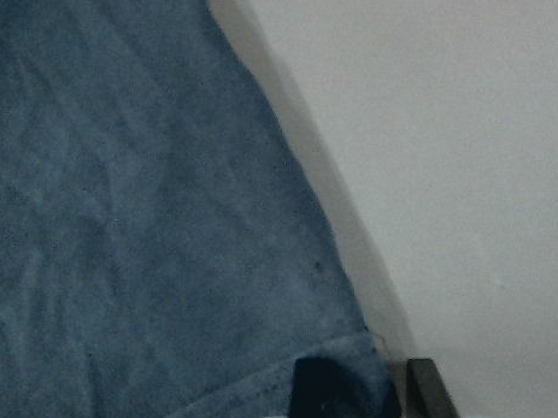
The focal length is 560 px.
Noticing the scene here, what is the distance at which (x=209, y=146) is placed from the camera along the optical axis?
0.17 meters

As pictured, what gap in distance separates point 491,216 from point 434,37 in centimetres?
5.4

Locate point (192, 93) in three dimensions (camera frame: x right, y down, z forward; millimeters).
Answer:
(-26, -35, 167)

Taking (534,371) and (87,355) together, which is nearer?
(534,371)

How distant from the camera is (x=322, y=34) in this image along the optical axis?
16.3cm

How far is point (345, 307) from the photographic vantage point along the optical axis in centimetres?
15.1

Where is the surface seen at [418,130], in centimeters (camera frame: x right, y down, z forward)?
(3.9, -2.2, 15.3)

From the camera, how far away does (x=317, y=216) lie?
156mm

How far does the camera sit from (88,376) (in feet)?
0.54

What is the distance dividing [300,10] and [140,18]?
4.9 cm

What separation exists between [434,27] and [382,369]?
9.7 cm

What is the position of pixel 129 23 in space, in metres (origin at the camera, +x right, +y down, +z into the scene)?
(-0.045, -0.057, 0.172)

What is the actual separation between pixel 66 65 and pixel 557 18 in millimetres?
146

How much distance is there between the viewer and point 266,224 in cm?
16.0

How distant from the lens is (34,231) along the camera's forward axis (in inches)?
6.76

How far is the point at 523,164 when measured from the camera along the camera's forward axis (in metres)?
0.15

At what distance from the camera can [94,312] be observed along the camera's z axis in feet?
0.55

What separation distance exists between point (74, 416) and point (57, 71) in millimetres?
102

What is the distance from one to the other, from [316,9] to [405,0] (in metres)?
0.03

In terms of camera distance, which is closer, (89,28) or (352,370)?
(352,370)

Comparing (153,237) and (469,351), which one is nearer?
(469,351)
